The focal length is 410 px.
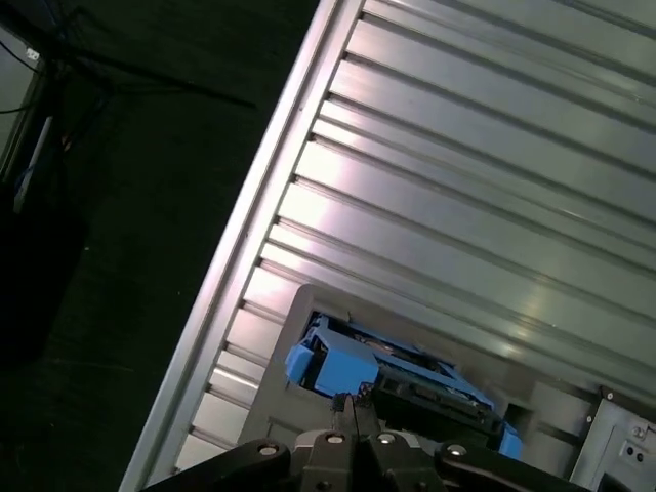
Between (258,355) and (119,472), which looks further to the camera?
(119,472)

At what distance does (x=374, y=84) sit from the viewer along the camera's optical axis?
356 millimetres

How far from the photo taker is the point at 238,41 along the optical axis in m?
1.161

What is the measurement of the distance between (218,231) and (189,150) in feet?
0.816

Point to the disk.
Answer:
(390, 374)

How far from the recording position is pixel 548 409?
34.6 centimetres

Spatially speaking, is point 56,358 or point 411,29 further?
point 56,358

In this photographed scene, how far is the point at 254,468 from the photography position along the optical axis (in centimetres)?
10.1

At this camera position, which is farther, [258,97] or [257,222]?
[258,97]

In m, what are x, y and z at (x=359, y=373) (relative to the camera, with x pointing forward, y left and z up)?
(0.194, -0.015, -0.059)

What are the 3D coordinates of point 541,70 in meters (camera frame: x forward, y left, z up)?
(0.351, -0.187, 0.158)

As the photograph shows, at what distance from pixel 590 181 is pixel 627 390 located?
182mm

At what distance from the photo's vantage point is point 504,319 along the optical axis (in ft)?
1.146

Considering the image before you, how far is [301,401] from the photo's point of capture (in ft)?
1.115

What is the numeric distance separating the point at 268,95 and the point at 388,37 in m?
0.859

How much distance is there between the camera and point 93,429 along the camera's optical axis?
1.141 meters

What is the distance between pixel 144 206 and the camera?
115.3cm

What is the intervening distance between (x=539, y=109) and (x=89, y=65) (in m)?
1.067
